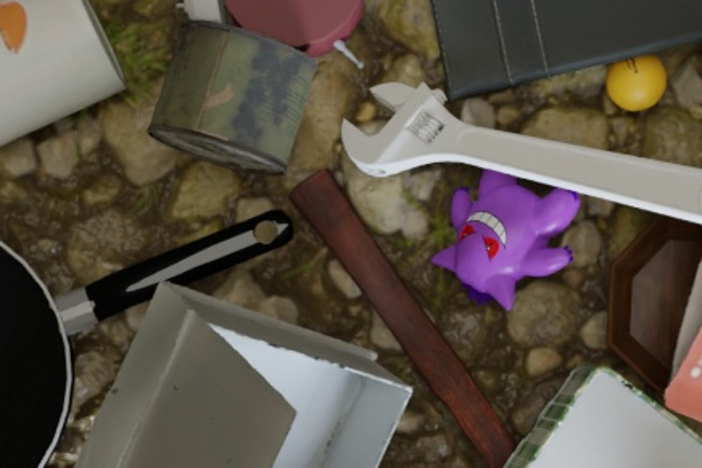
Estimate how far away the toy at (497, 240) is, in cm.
94.7
